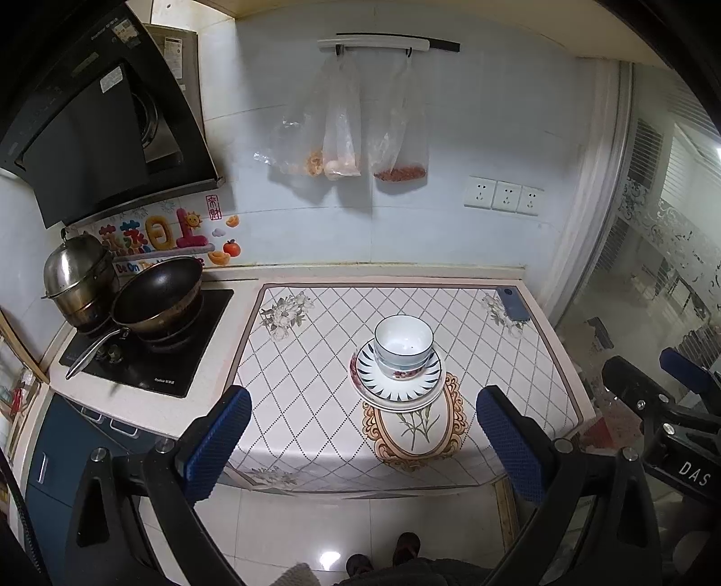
Quick one: the point at (537, 484) nearer the lens than the point at (468, 433)? Reply YES or NO. Answer: YES
Tell me if the point at (217, 397) is farther away than the point at (261, 453). Reply YES or NO. Answer: YES
depth from camera for the point at (152, 417)
In metres, please. Number only. Answer: 0.482
Looking at this photo, what's the depth of the point at (192, 396) (metres)? Number only. Answer: 0.541
Let me know whether the point at (475, 472) is farther from the camera than 1.2m. Reply YES or NO. Answer: NO
Give the 3D distance separating the point at (217, 397) and the point at (537, 484). In metres, please. Number only. Answer: 0.642
